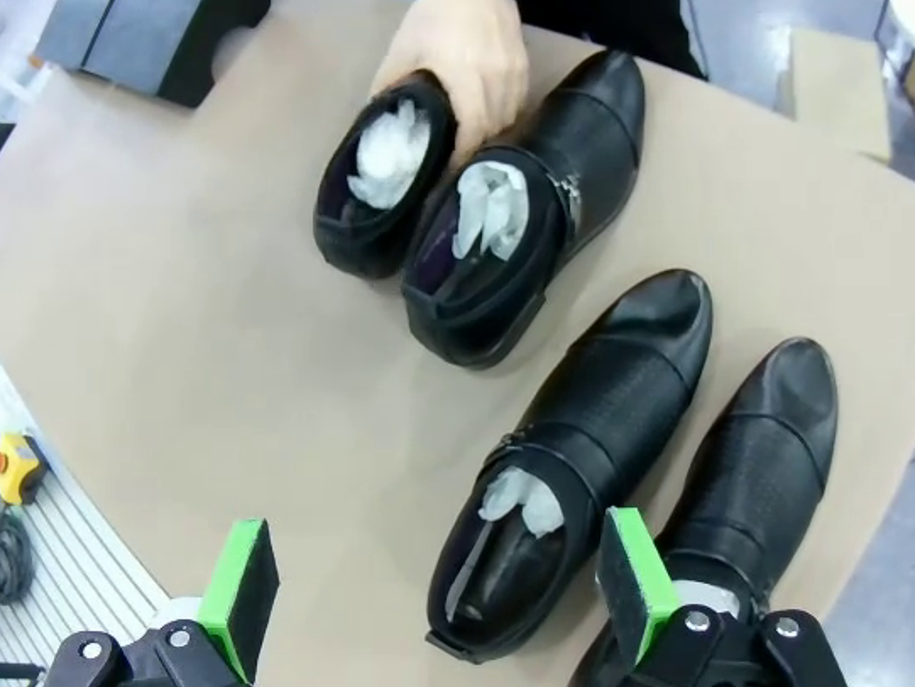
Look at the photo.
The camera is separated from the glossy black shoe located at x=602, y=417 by 328 millimetres.
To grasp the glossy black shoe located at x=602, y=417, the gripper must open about 70 millimetres.
